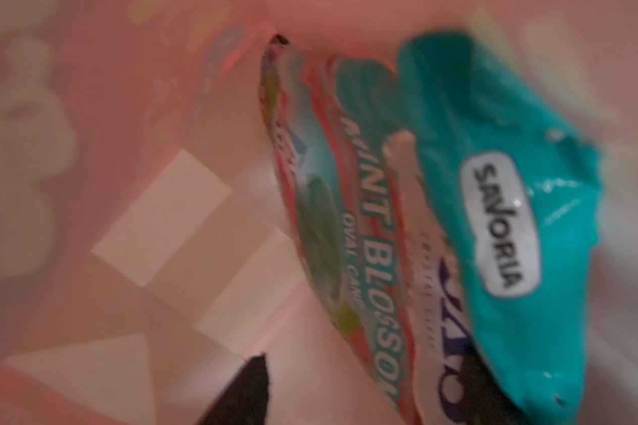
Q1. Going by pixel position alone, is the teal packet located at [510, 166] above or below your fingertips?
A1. The teal packet located at [510, 166] appears above the fingertips in the picture.

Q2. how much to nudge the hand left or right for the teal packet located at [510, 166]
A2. From here, 3 centimeters to the right.

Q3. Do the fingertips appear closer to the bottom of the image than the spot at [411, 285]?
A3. Yes.

